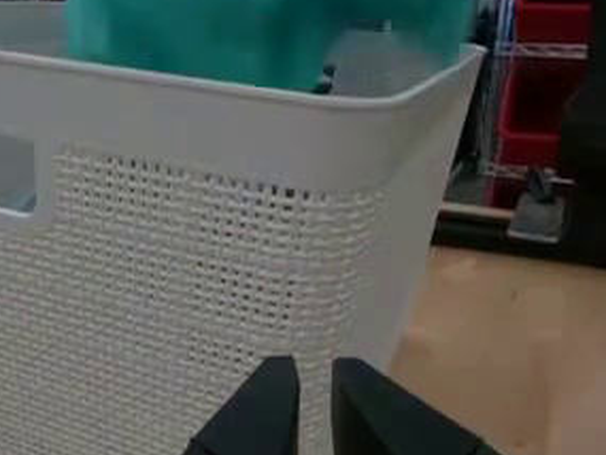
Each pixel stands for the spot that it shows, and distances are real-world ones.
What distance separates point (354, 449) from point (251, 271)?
0.119 m

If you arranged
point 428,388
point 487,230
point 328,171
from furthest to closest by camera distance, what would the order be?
1. point 487,230
2. point 428,388
3. point 328,171

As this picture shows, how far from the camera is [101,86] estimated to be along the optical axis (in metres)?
0.200

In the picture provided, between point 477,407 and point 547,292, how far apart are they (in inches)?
9.33

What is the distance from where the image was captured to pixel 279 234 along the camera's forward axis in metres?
0.199

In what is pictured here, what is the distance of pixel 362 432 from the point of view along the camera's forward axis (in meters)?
0.085

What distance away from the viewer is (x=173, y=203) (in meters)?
0.206

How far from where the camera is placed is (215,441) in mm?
74

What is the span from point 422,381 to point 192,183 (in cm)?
32.9

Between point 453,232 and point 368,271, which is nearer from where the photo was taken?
point 368,271

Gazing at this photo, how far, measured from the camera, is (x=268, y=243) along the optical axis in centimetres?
20.1

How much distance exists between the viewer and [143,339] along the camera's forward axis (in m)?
0.229

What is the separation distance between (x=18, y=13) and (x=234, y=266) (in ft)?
1.129

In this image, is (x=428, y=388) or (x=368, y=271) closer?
(x=368, y=271)

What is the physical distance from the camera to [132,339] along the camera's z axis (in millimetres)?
231

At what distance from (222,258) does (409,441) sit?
0.450 feet

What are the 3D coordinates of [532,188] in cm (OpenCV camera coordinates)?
(29.0, -4.8, 89.7)

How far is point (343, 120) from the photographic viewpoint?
0.600 feet

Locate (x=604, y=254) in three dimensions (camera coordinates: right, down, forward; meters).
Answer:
(0.309, 0.029, 0.724)

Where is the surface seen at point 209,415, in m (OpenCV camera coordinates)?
(-0.032, 0.065, 0.232)

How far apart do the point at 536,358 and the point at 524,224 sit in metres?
0.296

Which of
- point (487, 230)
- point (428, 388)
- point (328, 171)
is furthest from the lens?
point (487, 230)

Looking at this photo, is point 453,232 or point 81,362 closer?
point 81,362
